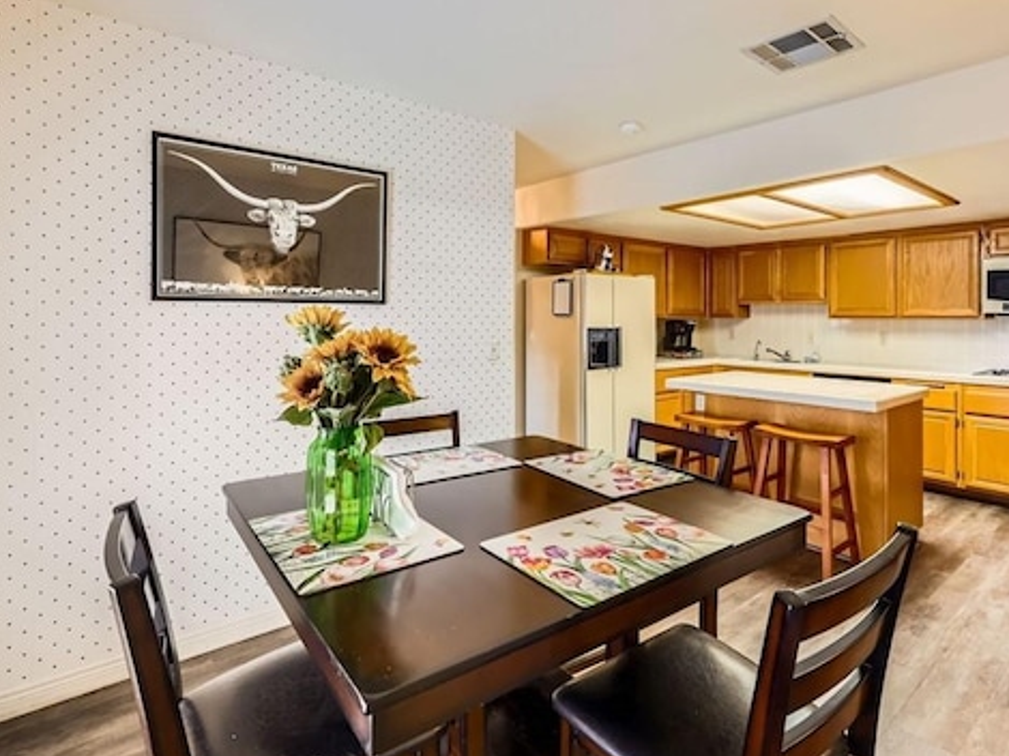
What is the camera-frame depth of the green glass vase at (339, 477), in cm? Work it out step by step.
Edges: (339, 425), (339, 544)
Physical size parallel to the image plane ~ 26.6 cm
Size in pixels = 544 - 425 = 119 px
Focal length ~ 580 px
Distance = focal length * physical size / size in pixels = 580 * 26.6 / 119 = 129.6 cm
